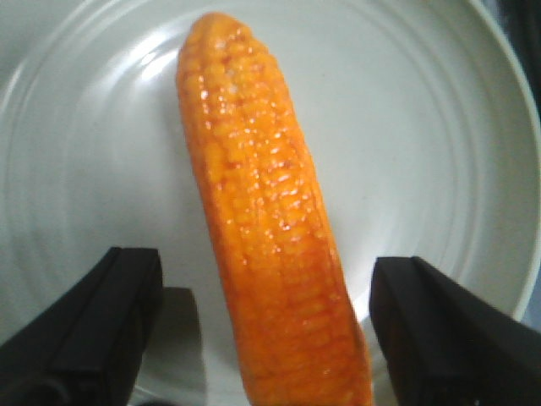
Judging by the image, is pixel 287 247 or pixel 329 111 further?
pixel 329 111

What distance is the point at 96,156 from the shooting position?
0.146m

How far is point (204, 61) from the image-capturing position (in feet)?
0.388

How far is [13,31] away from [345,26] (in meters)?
0.116

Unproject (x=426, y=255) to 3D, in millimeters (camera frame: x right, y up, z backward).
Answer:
(59, -27, -159)

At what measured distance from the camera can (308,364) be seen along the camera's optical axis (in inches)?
4.31

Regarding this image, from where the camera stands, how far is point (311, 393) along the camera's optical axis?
0.109m

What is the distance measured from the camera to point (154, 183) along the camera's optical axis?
14.9cm

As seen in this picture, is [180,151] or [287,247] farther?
[180,151]

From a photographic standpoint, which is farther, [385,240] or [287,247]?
[385,240]

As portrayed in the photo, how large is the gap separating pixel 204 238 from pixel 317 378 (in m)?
0.062

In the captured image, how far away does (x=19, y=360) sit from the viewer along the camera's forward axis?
0.070m

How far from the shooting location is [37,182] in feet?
0.459

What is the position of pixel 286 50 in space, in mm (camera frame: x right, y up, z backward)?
(6, 52, -160)

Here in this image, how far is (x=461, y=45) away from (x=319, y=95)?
0.182 ft

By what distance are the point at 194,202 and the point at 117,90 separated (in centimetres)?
4.8

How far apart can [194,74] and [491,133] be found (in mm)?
111

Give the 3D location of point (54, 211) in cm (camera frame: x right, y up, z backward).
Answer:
(-7.3, -0.9, -14.1)

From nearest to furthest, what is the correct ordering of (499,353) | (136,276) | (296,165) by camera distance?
(499,353) → (136,276) → (296,165)

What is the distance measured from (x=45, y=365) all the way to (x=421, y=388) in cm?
6.6

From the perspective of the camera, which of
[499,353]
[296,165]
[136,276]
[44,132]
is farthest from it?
[44,132]

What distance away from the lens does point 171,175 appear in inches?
5.90

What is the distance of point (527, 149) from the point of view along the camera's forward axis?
148 millimetres
